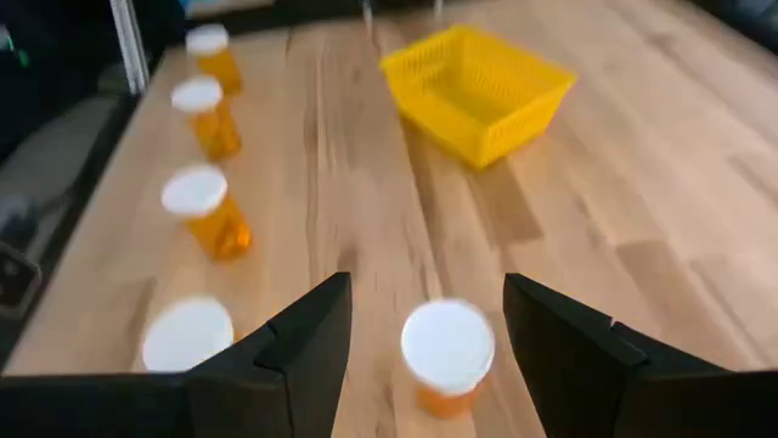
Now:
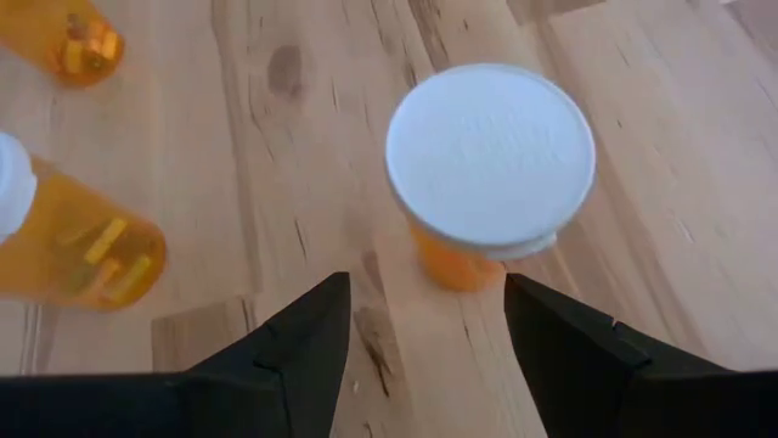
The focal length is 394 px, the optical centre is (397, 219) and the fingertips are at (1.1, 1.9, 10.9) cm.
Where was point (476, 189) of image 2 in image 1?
[441, 362]
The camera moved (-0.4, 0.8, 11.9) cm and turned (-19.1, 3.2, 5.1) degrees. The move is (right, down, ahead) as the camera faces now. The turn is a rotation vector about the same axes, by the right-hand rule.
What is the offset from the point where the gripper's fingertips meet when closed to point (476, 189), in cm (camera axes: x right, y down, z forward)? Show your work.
In image 1: (441, 362)
Lens distortion: small
With the camera's turn undone = (441, 362) rotated by (19.1, -3.2, -5.1) degrees = (423, 221)
Disparity in x = 423 − 476 = -53 px
Pixels from centre = 423 − 397 = 26 px
Depth = (focal length × move right − pixels from centre × move ahead) ÷ disparity = (394 × (-0.4) − 26 × 11.9) ÷ (-53) = (-157.6 − 309.4) ÷ (-53) = -467 ÷ (-53) = 8.8 cm
Right of the camera = (x − centre x) × depth ÷ focal length = (476 − 397) × 8.8 ÷ 394 = 1.8 cm
Down from the camera = (y − centre y) × depth ÷ focal length = (189 − 219) × 8.8 ÷ 394 = -0.7 cm
From the fingertips = (right, down, depth) − fingertips = (1.8, -0.7, 8.8) − (1.1, 1.9, 10.9) = (0.7, -2.6, -2.1) cm
Between the fingers? no
